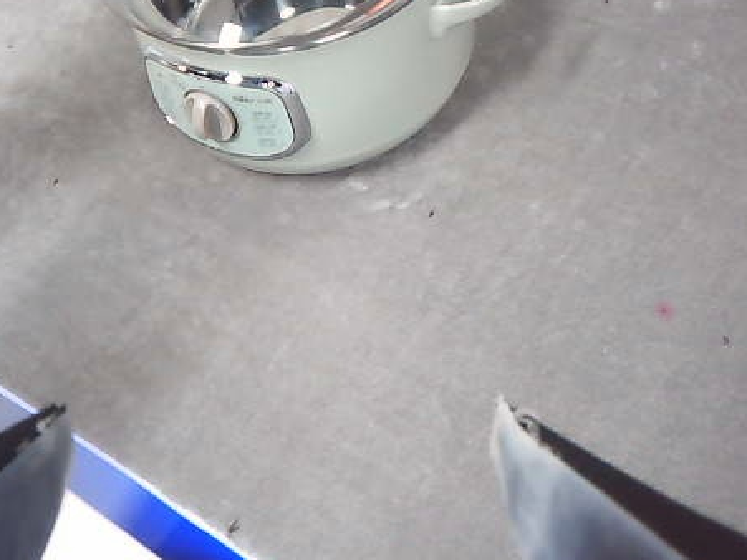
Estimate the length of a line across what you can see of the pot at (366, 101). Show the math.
Real size ~ 22.5 cm
Opposite edges: (133, 29), (474, 29)
Size in pixels = 474 - 133 = 341 px
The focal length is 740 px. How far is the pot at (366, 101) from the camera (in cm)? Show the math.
Depth = focal length * real size / size in pixels = 740 * 22.5 / 341 = 48.8 cm
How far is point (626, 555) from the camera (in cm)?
9.4
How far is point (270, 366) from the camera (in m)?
0.483
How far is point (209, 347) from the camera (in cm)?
49.8
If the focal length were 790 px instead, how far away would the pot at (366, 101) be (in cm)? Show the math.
Depth = focal length * real size / size in pixels = 790 * 22.5 / 341 = 52.1 cm
